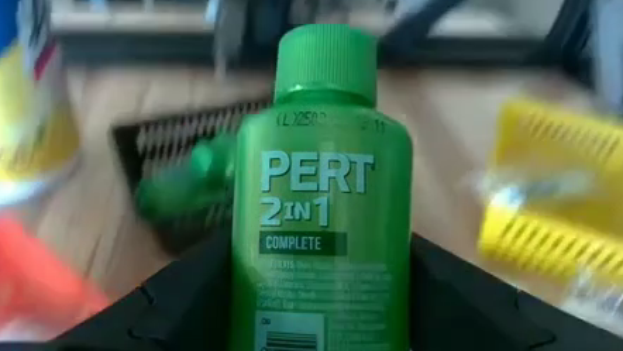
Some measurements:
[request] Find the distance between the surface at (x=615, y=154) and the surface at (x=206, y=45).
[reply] approx. 41.5 cm
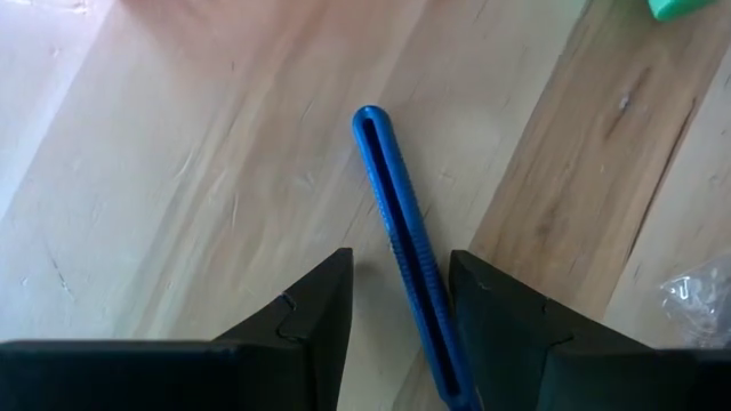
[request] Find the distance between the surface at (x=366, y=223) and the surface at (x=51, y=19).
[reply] approx. 11.8 cm
